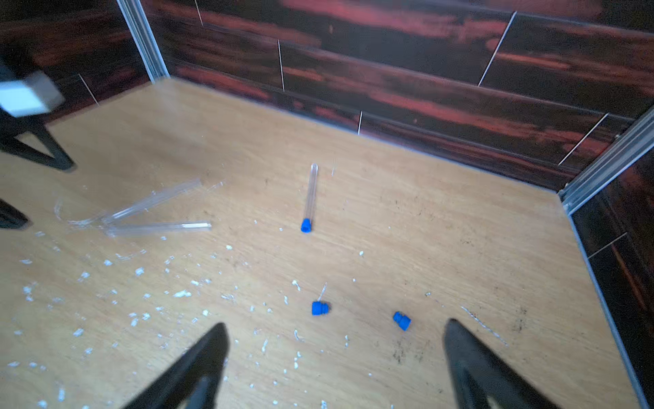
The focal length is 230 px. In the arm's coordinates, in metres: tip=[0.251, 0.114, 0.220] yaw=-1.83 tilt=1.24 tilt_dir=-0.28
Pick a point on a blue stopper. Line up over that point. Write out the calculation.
Blue stopper: pixel (400, 318)
Spot straight below the gripper: (315, 401)
Offset right in the image ≈ 0.104 m
Offset up in the image ≈ 0.078 m
Image right, in the arm's axes = (cos(yaw), sin(yaw)) = (cos(-1.83), sin(-1.83)) = (-0.256, -0.967)
Image up, in the arm's axes = (-sin(yaw), cos(yaw)) = (0.967, -0.256)
Move = offset right × image right + offset up × image up = 0.104 × (-0.256, -0.967) + 0.078 × (0.967, -0.256) = (0.049, -0.121) m
Goal = tip + move = (0.251, 0.114) + (0.049, -0.121) = (0.300, -0.007) m
Length of the move = √(0.049² + (-0.121)²) = 0.131 m
Lined up before the move (within 0.02 m)? 0.131 ≥ 0.02, so no
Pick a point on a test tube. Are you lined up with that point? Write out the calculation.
Test tube: pixel (310, 208)
Spot straight below the gripper: (315, 401)
Offset right in the image ≈ -0.025 m
Offset up in the image ≈ 0.255 m
Image right, in the arm's axes = (cos(yaw), sin(yaw)) = (cos(-1.83), sin(-1.83)) = (-0.256, -0.967)
Image up, in the arm's axes = (-sin(yaw), cos(yaw)) = (0.967, -0.256)
Move = offset right × image right + offset up × image up = -0.025 × (-0.256, -0.967) + 0.255 × (0.967, -0.256) = (0.253, -0.041) m
Goal = tip + move = (0.251, 0.114) + (0.253, -0.041) = (0.504, 0.073) m
Length of the move = √(0.253² + (-0.041)²) = 0.256 m
Lined up (within 0.02 m)? 0.256 ≥ 0.02, so no
